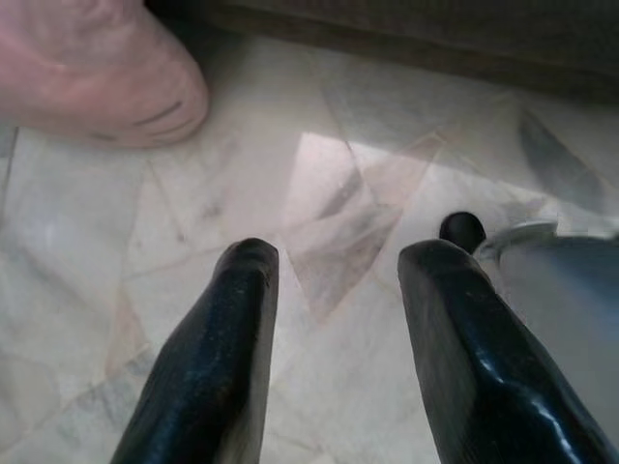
Which has the lower depth value, the pale stone floor at pixel x=319, y=144 or the spot at x=432, y=285?
[1] the spot at x=432, y=285 [2] the pale stone floor at pixel x=319, y=144
Answer: [1] the spot at x=432, y=285
From the viewpoint of this shot, is the spot at x=96, y=259 under 40cm away?
[1] No [2] Yes
Answer: [1] No
What's the distance between the pale stone floor at pixel x=319, y=144 and the spot at x=548, y=141?
[1] 16.1cm [2] 35.0cm
Answer: [2] 35.0cm
Depth reading at the spot at x=291, y=301?
[1] 119.3cm [2] 64.9cm
Answer: [2] 64.9cm
I need to know which is nearer the camera, the spot at x=3, y=351 or the spot at x=548, y=141.
[1] the spot at x=3, y=351 [2] the spot at x=548, y=141
Answer: [2] the spot at x=548, y=141
Estimate how far from the lens the spot at x=144, y=187 is.
[1] 36.7cm [2] 67.6cm
Answer: [2] 67.6cm
Find the distance between the spot at x=291, y=301 and the spot at x=432, y=285.
[1] 58.5cm [2] 38.3cm
Answer: [1] 58.5cm
